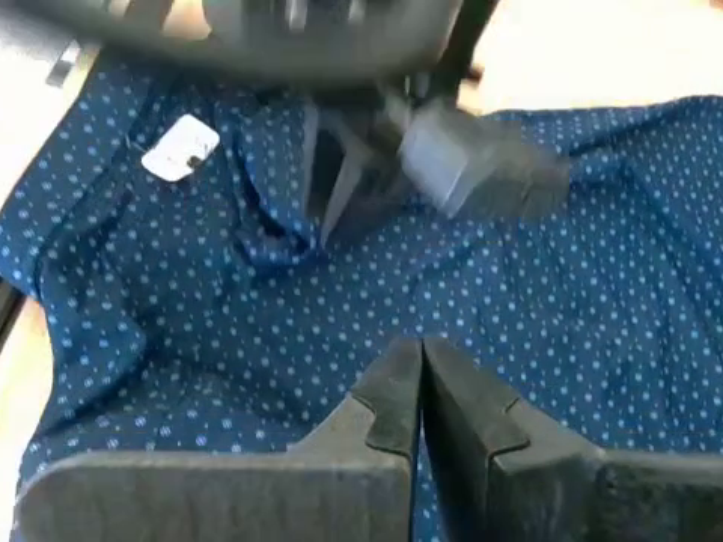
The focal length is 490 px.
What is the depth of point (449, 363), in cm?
8.8
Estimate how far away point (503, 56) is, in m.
0.445
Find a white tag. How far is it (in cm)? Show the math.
Location: (187, 143)
Edges: (155, 175), (205, 125)
Size in the image = √((205 - 155)² + (175 - 125)²) = 71 px
Physical size ≈ 5.2 cm
Distance = focal length · physical size / size in the image = 490 · 5.2 / 71 = 35.9 cm
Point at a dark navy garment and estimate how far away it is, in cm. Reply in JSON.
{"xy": [655, 309], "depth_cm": 39.5}
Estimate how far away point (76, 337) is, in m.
0.284
